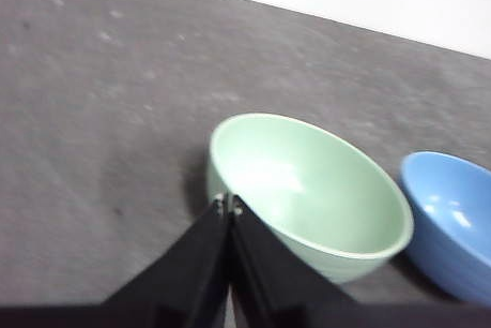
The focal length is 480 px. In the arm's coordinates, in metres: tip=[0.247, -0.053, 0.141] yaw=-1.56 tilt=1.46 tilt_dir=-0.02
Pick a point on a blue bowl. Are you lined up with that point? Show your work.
Blue bowl: pixel (482, 225)
Spot straight below the gripper: below the image
Error right in the image ≈ 0.264 m
Error up in the image ≈ 0.218 m
Image right, in the arm's axes = (cos(yaw), sin(yaw)) = (cos(-1.56), sin(-1.56)) = (0.011, -1.000)
Image up, in the arm's axes = (-sin(yaw), cos(yaw)) = (1.000, 0.011)
Move = error right × image right + error up × image up = 0.264 × (0.011, -1.000) + 0.218 × (1.000, 0.011) = (0.221, -0.262) m
Target = tip + move = (0.247, -0.053) + (0.221, -0.262) = (0.468, -0.315) m
Length of the move = √(0.221² + (-0.262)²) = 0.343 m
Lined up (within 0.02 m)? 0.343 ≥ 0.02, so no
